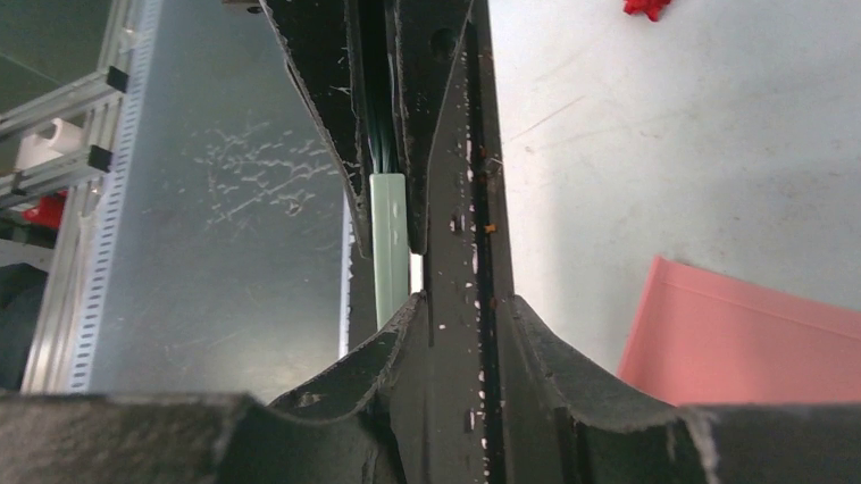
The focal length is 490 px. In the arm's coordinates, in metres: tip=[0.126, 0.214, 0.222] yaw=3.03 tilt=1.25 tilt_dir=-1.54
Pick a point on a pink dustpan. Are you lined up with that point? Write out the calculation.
Pink dustpan: at (769, 339)
Going straight down, the gripper lands at: (588, 365)
Error right in the image ≈ 0.111 m
Error up in the image ≈ 0.011 m
Image right, in the arm's axes = (cos(yaw), sin(yaw)) = (cos(3.03), sin(3.03)) = (-0.994, 0.111)
Image up, in the arm's axes = (-sin(yaw), cos(yaw)) = (-0.111, -0.994)
Move = error right · image right + error up · image up = 0.111 · (-0.994, 0.111) + 0.011 · (-0.111, -0.994) = (-0.112, 0.001) m
Goal = tip + move = (0.126, 0.214) + (-0.112, 0.001) = (0.014, 0.215) m
Distance to move = √((-0.112)² + 0.001²) = 0.112 m
Lined up (within 0.02 m)? 0.112 ≥ 0.02, so no
